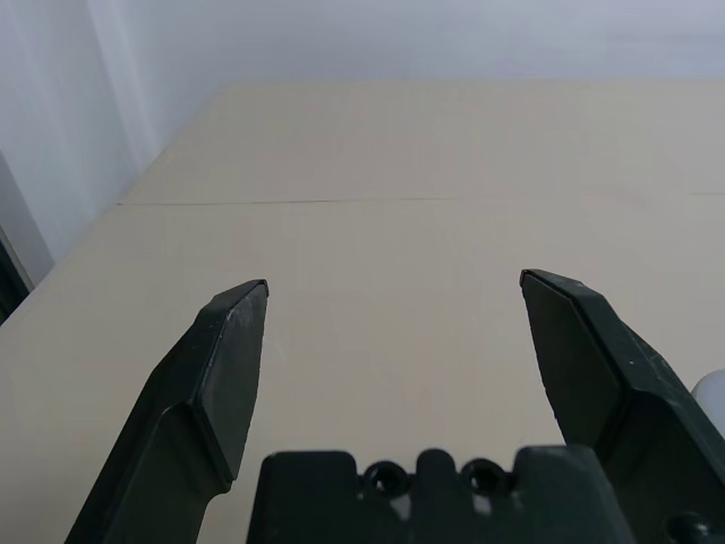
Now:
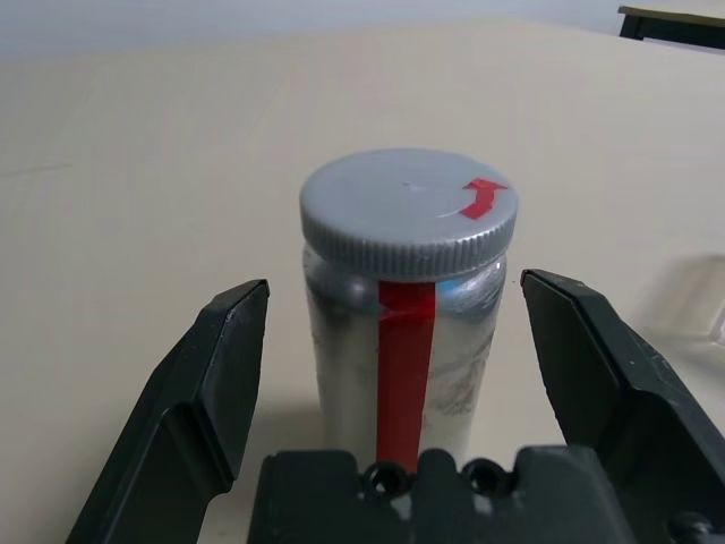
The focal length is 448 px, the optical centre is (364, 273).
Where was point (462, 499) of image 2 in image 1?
on the gripper
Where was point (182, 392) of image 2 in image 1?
on the gripper
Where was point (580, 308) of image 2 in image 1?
on the gripper
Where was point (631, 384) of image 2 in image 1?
on the gripper
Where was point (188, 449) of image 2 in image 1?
on the gripper
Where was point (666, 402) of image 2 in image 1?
on the gripper
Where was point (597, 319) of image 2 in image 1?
on the gripper
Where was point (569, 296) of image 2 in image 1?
on the gripper
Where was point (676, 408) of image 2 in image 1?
on the gripper
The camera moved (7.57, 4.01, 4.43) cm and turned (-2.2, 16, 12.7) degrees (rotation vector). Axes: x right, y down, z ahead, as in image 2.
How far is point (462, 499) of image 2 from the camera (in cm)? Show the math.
Match in image 1: it moves with the camera, so can't triangulate
Depth by eye: about 5.9 cm
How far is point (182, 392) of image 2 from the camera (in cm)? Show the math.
Match in image 1: it moves with the camera, so can't triangulate
Depth by eye: about 7.9 cm
